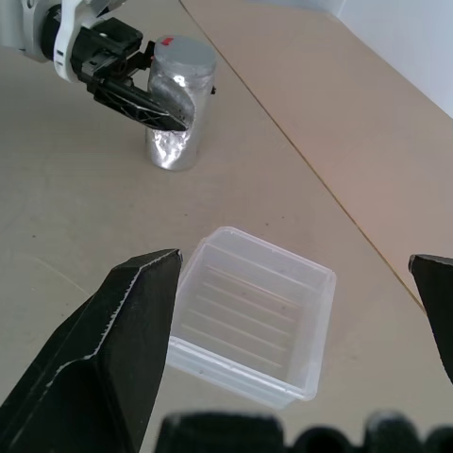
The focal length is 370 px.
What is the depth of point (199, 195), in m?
0.360
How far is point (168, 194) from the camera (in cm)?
34.8
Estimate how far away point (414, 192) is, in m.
0.486
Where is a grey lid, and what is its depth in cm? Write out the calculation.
Pixel: (182, 56)
Opposite edges: (155, 56), (215, 56)
Apparent span = 215 - 155 = 60 px
Physical span ≈ 5.2 cm
Depth = focal length · physical span / apparent span = 370 · 5.2 / 60 = 32.1 cm
